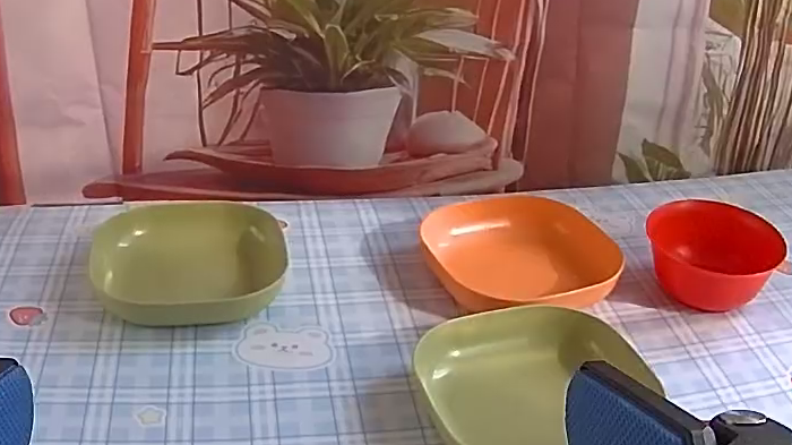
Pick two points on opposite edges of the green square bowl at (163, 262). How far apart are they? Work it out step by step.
Actual size ≈ 15.3 cm
Edges: (88, 263), (287, 263)
Apparent size = 287 − 88 = 199 px
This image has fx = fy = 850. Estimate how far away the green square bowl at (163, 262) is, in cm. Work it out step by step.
Depth = focal length × actual size / apparent size = 850 × 15.3 / 199 = 65.4 cm
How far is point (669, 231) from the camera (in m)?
0.645
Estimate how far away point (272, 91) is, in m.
0.848
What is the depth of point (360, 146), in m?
0.883
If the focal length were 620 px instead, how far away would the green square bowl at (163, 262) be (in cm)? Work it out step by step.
Depth = focal length × actual size / apparent size = 620 × 15.3 / 199 = 47.7 cm
